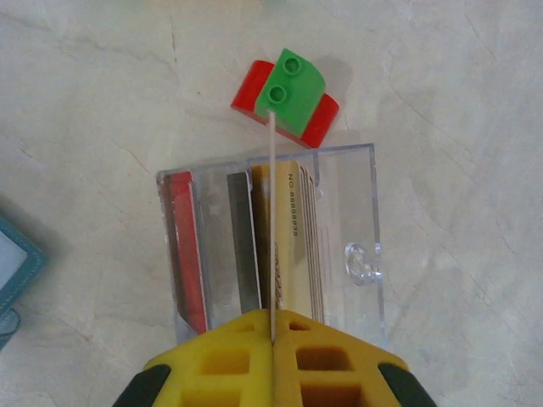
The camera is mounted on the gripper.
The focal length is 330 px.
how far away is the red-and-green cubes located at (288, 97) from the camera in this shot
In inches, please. 6.6
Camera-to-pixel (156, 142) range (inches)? 8.3
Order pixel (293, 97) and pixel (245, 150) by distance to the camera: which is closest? pixel (293, 97)
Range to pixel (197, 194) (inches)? 6.4
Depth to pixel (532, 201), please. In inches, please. 9.3
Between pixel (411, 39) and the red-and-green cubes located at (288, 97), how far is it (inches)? 4.5
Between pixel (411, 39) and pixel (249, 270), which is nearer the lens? pixel (249, 270)
